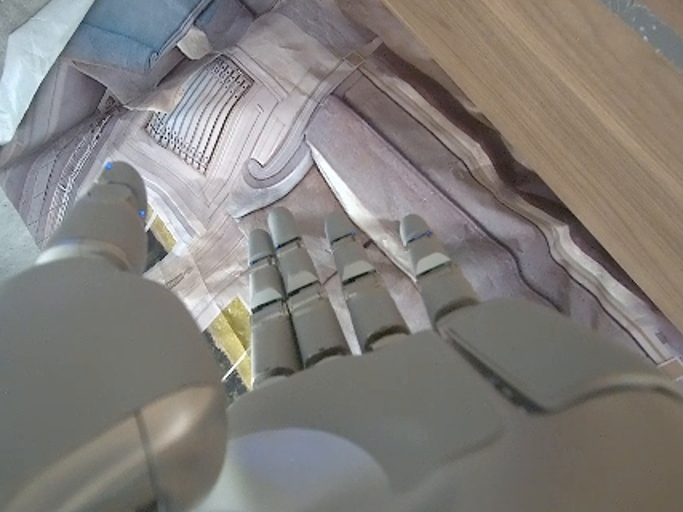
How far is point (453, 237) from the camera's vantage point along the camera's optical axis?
0.538 meters

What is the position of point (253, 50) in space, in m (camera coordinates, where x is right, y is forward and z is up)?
(-0.147, 0.586, 0.309)

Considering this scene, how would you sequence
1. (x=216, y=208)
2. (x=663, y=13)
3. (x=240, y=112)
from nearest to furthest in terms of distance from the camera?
(x=663, y=13), (x=240, y=112), (x=216, y=208)

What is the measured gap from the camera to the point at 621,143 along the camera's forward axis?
36.8 cm

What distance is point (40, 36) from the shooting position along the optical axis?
2.171 feet

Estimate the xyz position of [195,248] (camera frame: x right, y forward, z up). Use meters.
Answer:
(-0.267, 0.620, 0.012)

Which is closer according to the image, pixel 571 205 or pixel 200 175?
pixel 571 205

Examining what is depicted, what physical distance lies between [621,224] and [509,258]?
0.396 feet

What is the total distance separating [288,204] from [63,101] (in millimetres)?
590

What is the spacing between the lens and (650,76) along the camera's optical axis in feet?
0.987

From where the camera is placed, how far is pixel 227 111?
0.579 metres

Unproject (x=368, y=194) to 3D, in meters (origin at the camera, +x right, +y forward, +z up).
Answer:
(0.038, 0.565, 0.087)

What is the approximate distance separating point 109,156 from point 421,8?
579mm

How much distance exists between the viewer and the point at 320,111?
1.808 feet

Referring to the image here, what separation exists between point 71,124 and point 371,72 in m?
0.684

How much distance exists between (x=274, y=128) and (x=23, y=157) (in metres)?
0.655

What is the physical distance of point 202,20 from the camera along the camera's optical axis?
0.697 meters

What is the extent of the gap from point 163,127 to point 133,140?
0.073 metres

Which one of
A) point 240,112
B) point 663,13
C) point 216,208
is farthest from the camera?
point 216,208

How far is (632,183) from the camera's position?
38.7 cm

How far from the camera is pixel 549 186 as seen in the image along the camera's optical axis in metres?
0.524

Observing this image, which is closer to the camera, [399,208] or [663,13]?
[663,13]

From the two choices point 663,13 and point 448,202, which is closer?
point 663,13
